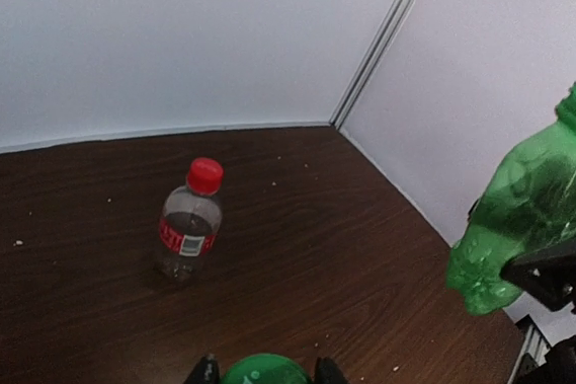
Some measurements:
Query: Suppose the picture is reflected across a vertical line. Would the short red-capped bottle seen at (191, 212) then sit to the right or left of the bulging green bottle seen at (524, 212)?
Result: right
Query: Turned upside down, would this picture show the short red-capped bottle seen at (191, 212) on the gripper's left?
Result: no
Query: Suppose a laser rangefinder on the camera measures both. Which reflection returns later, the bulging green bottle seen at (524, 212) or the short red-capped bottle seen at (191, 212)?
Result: the short red-capped bottle
